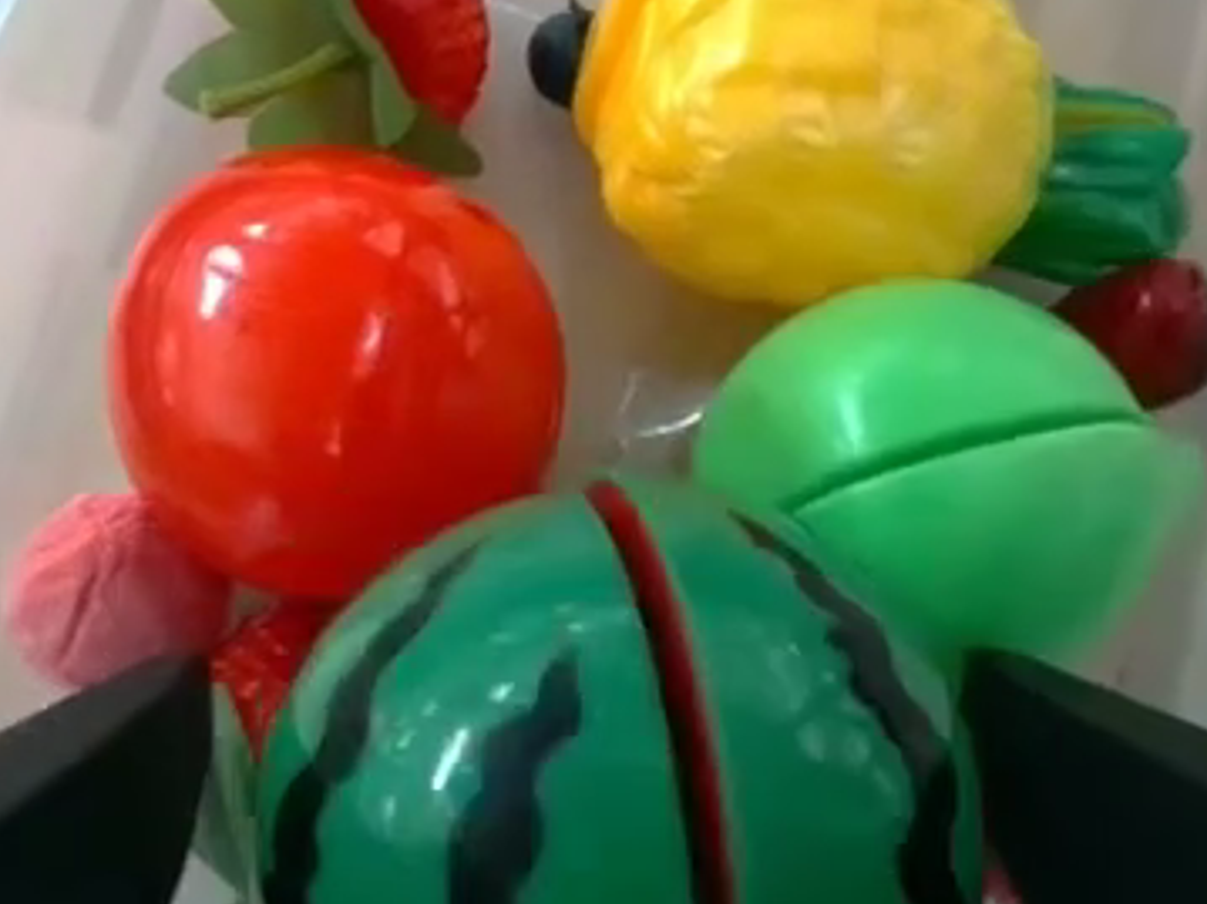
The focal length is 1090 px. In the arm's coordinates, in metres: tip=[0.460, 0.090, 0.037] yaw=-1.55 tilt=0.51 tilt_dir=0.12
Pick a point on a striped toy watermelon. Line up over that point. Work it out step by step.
Striped toy watermelon: at (606, 811)
Spot straight below the gripper: (613, 707)
Error right in the picture ≈ -0.001 m
Error up in the picture ≈ -0.007 m
Picture right, in the arm's axes = (cos(yaw), sin(yaw)) = (cos(-1.55), sin(-1.55)) = (0.021, -1.000)
Picture up, in the arm's axes = (-sin(yaw), cos(yaw)) = (1.000, 0.021)
Move = error right × picture right + error up × picture up = -0.001 × (0.021, -1.000) + (-0.007) × (1.000, 0.021) = (-0.007, 0.001) m
Goal = tip + move = (0.460, 0.090) + (-0.007, 0.001) = (0.453, 0.091) m
Distance to move = √((-0.007)² + 0.001²) = 0.007 m
Lined up before the move (within 0.02 m)? 0.007 < 0.02, so yes
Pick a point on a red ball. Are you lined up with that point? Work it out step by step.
Red ball: at (331, 357)
Spot straight below the gripper: (613, 707)
Error right in the picture ≈ -0.028 m
Error up in the picture ≈ 0.036 m
Picture right, in the arm's axes = (cos(yaw), sin(yaw)) = (cos(-1.55), sin(-1.55)) = (0.021, -1.000)
Picture up, in the arm's axes = (-sin(yaw), cos(yaw)) = (1.000, 0.021)
Move = error right × picture right + error up × picture up = -0.028 × (0.021, -1.000) + 0.036 × (1.000, 0.021) = (0.035, 0.029) m
Goal = tip + move = (0.460, 0.090) + (0.035, 0.029) = (0.495, 0.119) m
Distance to move = √(0.035² + 0.029²) = 0.045 m
Lined up (within 0.02 m)? 0.045 ≥ 0.02, so no
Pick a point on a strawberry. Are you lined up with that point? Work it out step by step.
Strawberry: at (405, 11)
Spot straight below the gripper: (613, 707)
Error right in the picture ≈ -0.025 m
Error up in the picture ≈ 0.090 m
Picture right, in the arm's axes = (cos(yaw), sin(yaw)) = (cos(-1.55), sin(-1.55)) = (0.021, -1.000)
Picture up, in the arm's axes = (-sin(yaw), cos(yaw)) = (1.000, 0.021)
Move = error right × picture right + error up × picture up = -0.025 × (0.021, -1.000) + 0.090 × (1.000, 0.021) = (0.089, 0.027) m
Goal = tip + move = (0.460, 0.090) + (0.089, 0.027) = (0.549, 0.117) m
Distance to move = √(0.089² + 0.027²) = 0.093 m
Lined up (within 0.02 m)? 0.093 ≥ 0.02, so no
